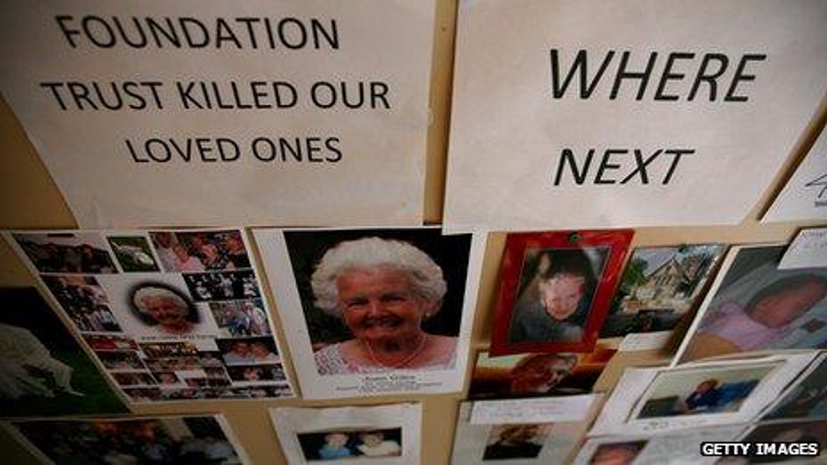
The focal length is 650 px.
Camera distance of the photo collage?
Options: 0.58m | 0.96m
0.58m
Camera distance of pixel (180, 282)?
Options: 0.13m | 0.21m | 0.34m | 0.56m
0.56m
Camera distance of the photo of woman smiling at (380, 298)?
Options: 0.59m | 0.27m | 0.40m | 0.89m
0.59m
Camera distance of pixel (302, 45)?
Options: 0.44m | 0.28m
0.44m
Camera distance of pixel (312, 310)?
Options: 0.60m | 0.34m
0.60m
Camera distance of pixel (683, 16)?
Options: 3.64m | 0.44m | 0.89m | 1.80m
0.44m
